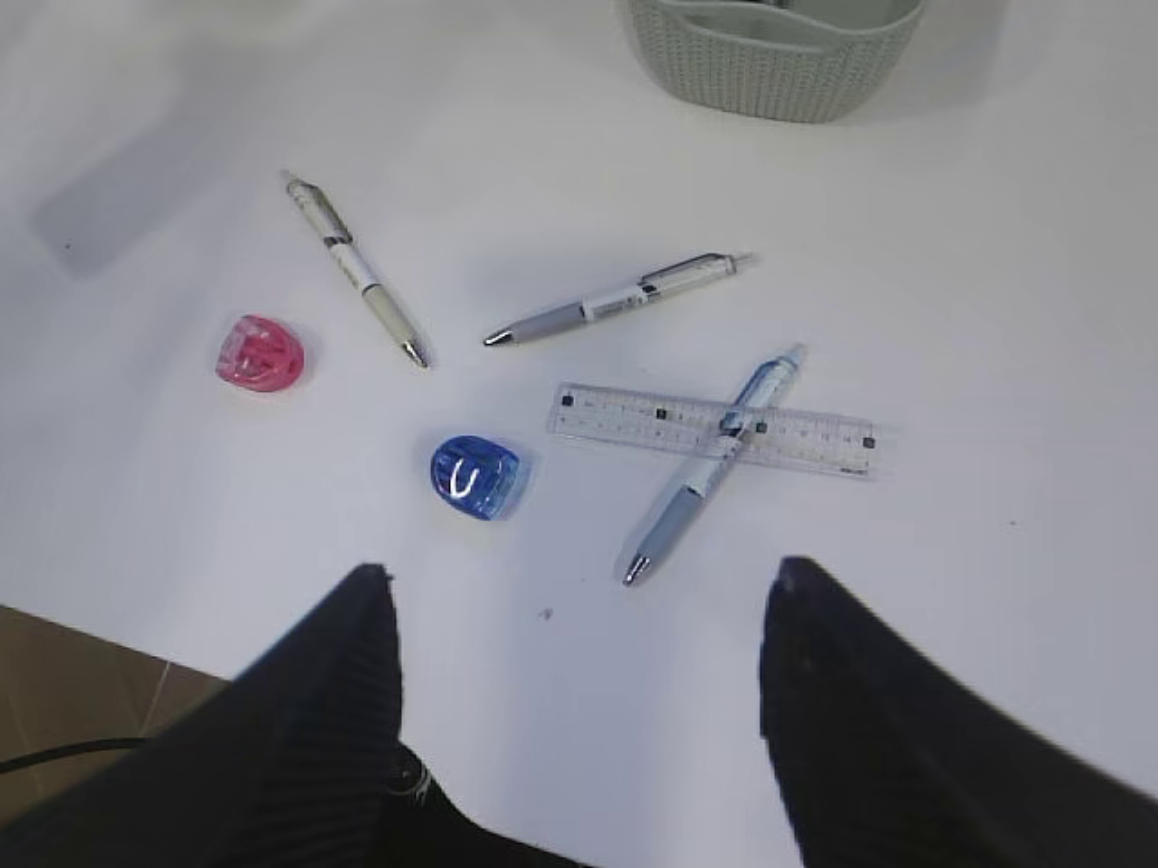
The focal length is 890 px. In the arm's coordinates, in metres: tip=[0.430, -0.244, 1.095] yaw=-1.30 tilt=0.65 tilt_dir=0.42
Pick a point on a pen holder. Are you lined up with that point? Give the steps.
Pen holder: at (802, 62)
Spot straight below the gripper: (636, 591)
Error right in the image ~ 0.086 m
Error up in the image ~ 0.247 m
Image right, in the arm's axes = (cos(yaw), sin(yaw)) = (cos(-1.30), sin(-1.30)) = (0.267, -0.964)
Image up, in the arm's axes = (-sin(yaw), cos(yaw)) = (0.964, 0.267)
Move = error right * image right + error up * image up = 0.086 * (0.267, -0.964) + 0.247 * (0.964, 0.267) = (0.261, -0.017) m
Target = tip + move = (0.430, -0.244) + (0.261, -0.017) = (0.691, -0.261) m
Length of the move = sqrt(0.261**2 + (-0.017)**2) = 0.262 m
Lined up (within 0.02 m)? 0.262 >= 0.02, so no
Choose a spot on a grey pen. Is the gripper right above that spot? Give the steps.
Grey pen: at (308, 198)
Spot straight below the gripper: (636, 591)
Error right in the image ~ -0.179 m
Error up in the image ~ 0.218 m
Image right, in the arm's axes = (cos(yaw), sin(yaw)) = (cos(-1.30), sin(-1.30)) = (0.267, -0.964)
Image up, in the arm's axes = (-sin(yaw), cos(yaw)) = (0.964, 0.267)
Move = error right * image right + error up * image up = -0.179 * (0.267, -0.964) + 0.218 * (0.964, 0.267) = (0.162, 0.231) m
Target = tip + move = (0.430, -0.244) + (0.162, 0.231) = (0.592, -0.013) m
Length of the move = sqrt(0.162**2 + 0.231**2) = 0.282 m
Lined up (within 0.02 m)? 0.282 >= 0.02, so no
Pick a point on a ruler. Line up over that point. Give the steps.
Ruler: at (786, 438)
Spot straight below the gripper: (636, 591)
Error right in the image ~ 0.075 m
Error up in the image ~ 0.072 m
Image right, in the arm's axes = (cos(yaw), sin(yaw)) = (cos(-1.30), sin(-1.30)) = (0.267, -0.964)
Image up, in the arm's axes = (-sin(yaw), cos(yaw)) = (0.964, 0.267)
Move = error right * image right + error up * image up = 0.075 * (0.267, -0.964) + 0.072 * (0.964, 0.267) = (0.089, -0.053) m
Target = tip + move = (0.430, -0.244) + (0.089, -0.053) = (0.519, -0.297) m
Length of the move = sqrt(0.089**2 + (-0.053)**2) = 0.104 m
Lined up to begin with (within 0.02 m)? 0.104 >= 0.02, so no
